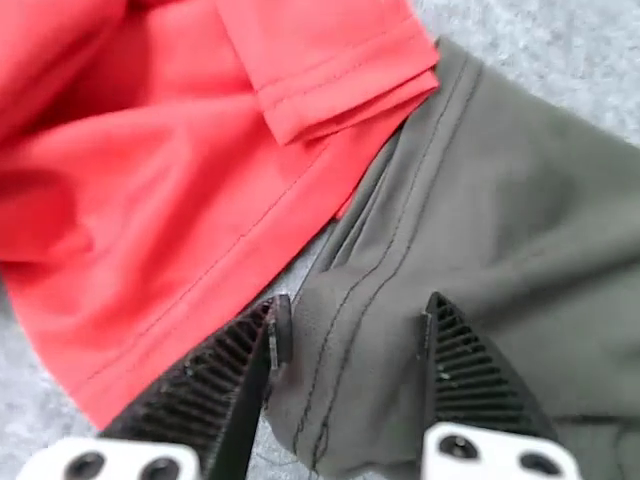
(1) State how much farther from the camera the surface at (482, 154) is than the surface at (463, 366). No need to be exact. Write numbers in words.
Solution: fifty-seven millimetres
(2) Where along the depth axis is the surface at (392, 269), counting from the camera? No need to be exact. Write numbers in words.
Solution: one hundred forty-four millimetres
(3) how far away is the olive hem seen at (500, 200) from the camera in this shot
No need to be exact. Write numbers in words.
Solution: one hundred forty-nine millimetres
(4) Tell me the distance from the camera to the surface at (512, 75). No need to be exact. Write numbers in words.
Solution: one hundred seventy-five millimetres
(5) So how much further back is the surface at (496, 176) than the surface at (432, 407), then? No need to be exact. Write numbers in words.
Solution: sixty-four millimetres
(6) Has the red shirt seen at (150, 150) got more than 200 millimetres of space between it and the camera?
Solution: no
